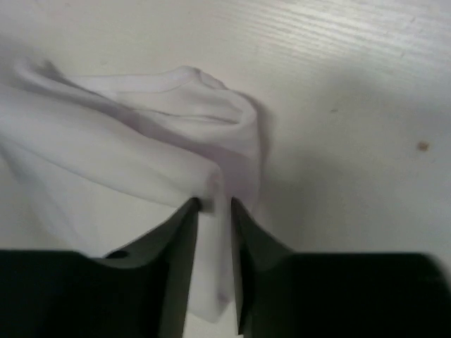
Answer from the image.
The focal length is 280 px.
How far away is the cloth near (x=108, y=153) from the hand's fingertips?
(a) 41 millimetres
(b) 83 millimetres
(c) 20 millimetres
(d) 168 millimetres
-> b
